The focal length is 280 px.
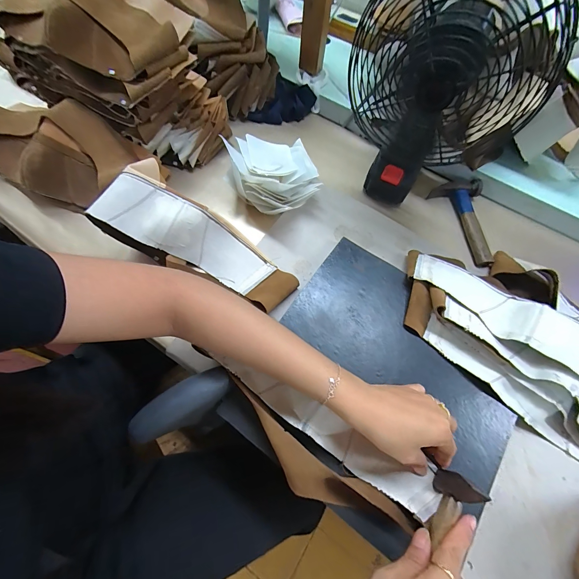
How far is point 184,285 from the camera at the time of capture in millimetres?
272

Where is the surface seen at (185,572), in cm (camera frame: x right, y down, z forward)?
(-15.2, 41.1, 40.9)

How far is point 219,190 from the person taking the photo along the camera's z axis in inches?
18.97

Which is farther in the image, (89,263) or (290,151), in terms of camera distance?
(290,151)

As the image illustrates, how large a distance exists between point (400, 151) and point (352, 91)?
0.379 feet

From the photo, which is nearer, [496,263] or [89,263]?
[89,263]

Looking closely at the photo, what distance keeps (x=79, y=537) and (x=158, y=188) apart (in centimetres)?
46.2

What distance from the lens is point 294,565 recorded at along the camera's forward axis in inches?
33.95

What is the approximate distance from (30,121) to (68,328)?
1.647ft

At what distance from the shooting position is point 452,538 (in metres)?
0.240

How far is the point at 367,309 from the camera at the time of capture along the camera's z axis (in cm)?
39.8

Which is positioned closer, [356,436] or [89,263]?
[89,263]

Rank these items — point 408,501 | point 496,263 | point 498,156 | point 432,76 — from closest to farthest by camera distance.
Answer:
point 408,501 < point 432,76 < point 496,263 < point 498,156

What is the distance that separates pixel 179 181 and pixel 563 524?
2.298 feet

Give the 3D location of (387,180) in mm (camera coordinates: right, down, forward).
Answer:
(157, -175, 453)

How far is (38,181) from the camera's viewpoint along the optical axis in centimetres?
43.5

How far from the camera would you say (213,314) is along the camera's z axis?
27.4 centimetres

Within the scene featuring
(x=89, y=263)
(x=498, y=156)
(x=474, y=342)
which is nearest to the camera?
(x=89, y=263)

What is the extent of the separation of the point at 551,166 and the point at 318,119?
0.428 metres

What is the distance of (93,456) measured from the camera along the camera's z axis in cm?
40.9

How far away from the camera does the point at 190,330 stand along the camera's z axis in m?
0.276

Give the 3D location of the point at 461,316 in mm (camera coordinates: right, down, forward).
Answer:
(216, 34, 353)

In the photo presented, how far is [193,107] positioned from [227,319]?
40.0 cm
